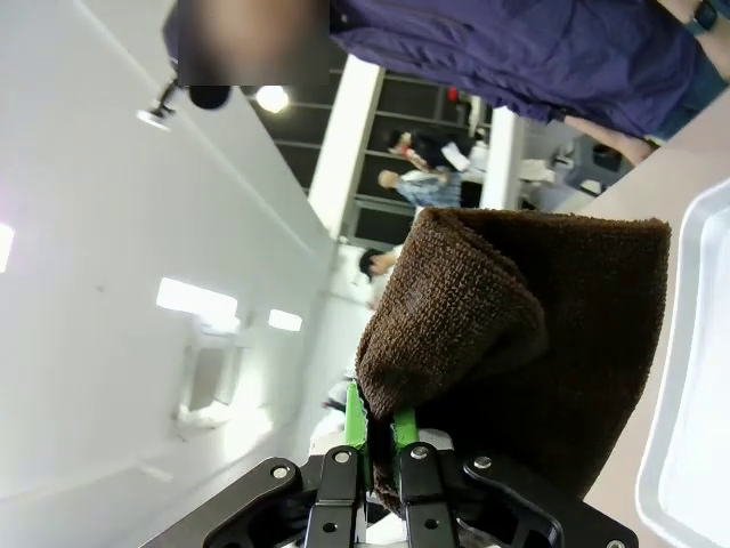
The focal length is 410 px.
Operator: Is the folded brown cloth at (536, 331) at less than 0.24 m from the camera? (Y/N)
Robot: Y
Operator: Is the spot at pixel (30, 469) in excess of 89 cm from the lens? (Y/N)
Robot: Y
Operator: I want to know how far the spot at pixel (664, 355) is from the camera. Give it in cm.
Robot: ~42.1 cm
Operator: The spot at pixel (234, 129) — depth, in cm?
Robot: ~275.7 cm
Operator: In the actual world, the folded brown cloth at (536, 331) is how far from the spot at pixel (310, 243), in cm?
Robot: ~521.8 cm
